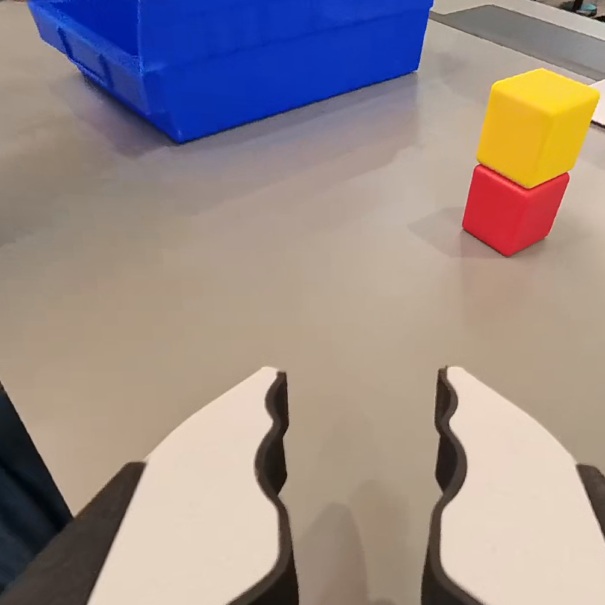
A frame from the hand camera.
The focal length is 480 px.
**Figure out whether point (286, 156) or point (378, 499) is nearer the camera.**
Closer: point (378, 499)

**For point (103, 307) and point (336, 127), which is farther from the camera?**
That's point (336, 127).

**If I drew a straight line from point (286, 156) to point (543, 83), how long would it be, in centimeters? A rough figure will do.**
approx 19 cm

